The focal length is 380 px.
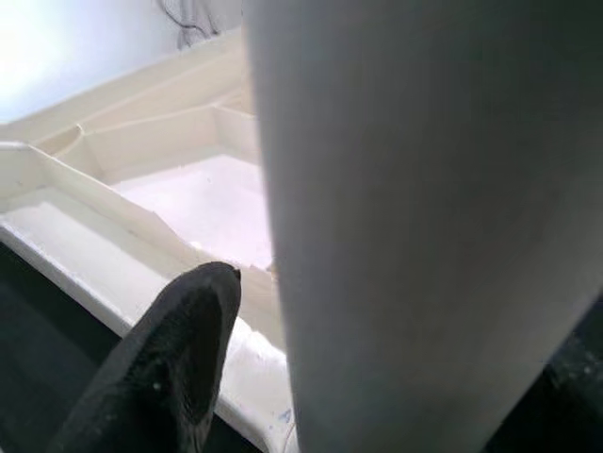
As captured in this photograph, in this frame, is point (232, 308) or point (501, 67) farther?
point (232, 308)

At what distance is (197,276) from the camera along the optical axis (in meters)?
0.081

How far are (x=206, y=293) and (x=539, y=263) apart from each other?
5.8 centimetres

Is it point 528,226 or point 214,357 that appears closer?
point 528,226

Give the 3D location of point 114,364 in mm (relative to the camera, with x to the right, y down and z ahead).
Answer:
(-30, 23, 61)

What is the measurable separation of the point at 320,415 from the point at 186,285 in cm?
3.6

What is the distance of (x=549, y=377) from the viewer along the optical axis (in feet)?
0.201

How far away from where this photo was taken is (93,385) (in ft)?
0.199

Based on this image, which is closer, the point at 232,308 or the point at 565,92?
the point at 565,92

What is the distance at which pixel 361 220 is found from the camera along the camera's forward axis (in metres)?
0.051

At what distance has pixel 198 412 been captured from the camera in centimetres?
7.4

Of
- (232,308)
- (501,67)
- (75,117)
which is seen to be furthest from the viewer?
(75,117)

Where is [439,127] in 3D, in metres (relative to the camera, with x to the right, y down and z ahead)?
(0.016, -0.011, 0.043)

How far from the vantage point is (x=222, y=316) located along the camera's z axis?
85 mm

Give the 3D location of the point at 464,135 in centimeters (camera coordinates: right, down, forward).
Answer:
(1.9, -1.0, 4.3)

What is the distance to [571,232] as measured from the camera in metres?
0.051

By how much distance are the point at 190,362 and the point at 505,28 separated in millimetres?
70

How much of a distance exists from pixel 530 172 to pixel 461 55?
0.017 meters

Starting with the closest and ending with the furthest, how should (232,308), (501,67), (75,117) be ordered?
(501,67), (232,308), (75,117)

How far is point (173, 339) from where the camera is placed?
66 mm

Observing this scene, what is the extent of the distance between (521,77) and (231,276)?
0.067 metres

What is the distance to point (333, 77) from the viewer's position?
45 millimetres
